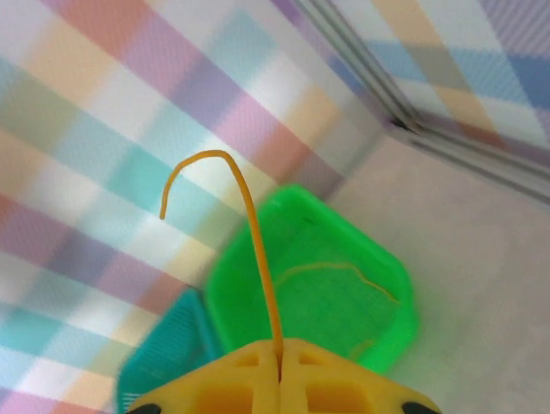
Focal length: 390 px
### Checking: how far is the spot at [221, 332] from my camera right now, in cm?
60.5 cm

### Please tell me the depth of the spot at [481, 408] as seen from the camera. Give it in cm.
39.6 cm

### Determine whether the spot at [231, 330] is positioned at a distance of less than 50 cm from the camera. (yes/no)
no

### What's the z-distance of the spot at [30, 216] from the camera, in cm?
59.5 cm

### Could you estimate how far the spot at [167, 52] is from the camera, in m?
0.572 m

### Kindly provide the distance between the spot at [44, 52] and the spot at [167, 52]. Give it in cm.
16.2 cm

